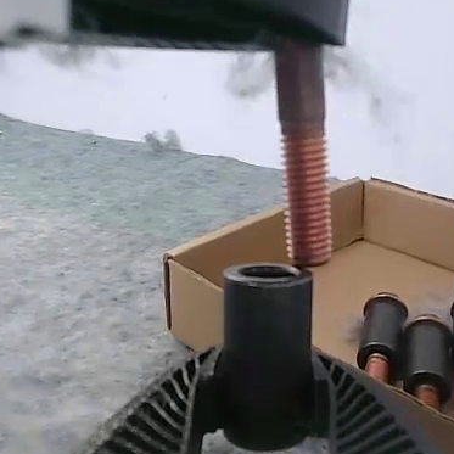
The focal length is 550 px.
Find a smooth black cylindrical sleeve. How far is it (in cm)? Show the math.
Location: (265, 342)
Edges: (261, 264), (266, 451)
Size in the image = sqrt((266 - 261)**2 + (451 - 264)**2) = 187 px
True size ~ 3.8 cm
Distance = focal length * true size / size in the image = 550 * 3.8 / 187 = 11.2 cm
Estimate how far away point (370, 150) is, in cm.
43.6
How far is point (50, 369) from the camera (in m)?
0.233
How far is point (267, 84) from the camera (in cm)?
45.4
